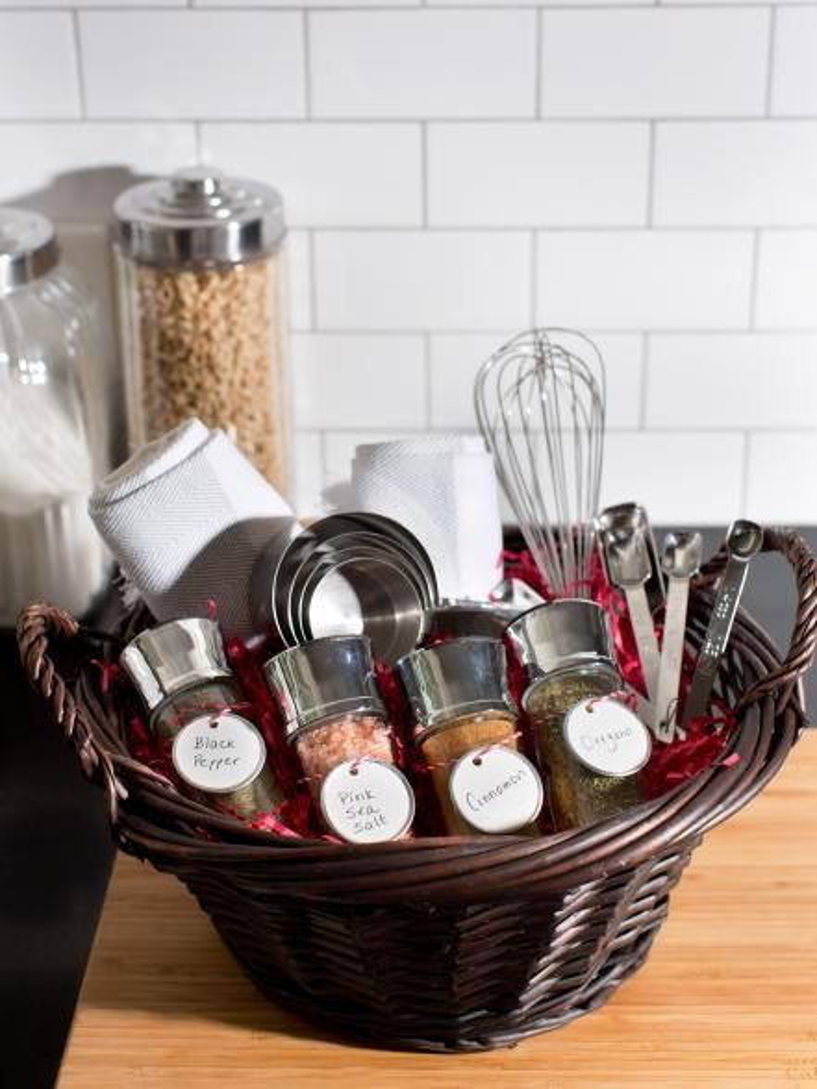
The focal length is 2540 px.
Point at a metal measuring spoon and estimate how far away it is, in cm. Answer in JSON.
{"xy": [675, 625], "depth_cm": 116.6}
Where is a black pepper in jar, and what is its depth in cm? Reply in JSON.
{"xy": [202, 717], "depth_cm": 110.1}
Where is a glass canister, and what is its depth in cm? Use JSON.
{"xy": [204, 312], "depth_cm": 139.1}
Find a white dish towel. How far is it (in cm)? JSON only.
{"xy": [189, 525], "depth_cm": 121.1}
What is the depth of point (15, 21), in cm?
143.9
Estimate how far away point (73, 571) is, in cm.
144.6
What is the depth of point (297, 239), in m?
1.495
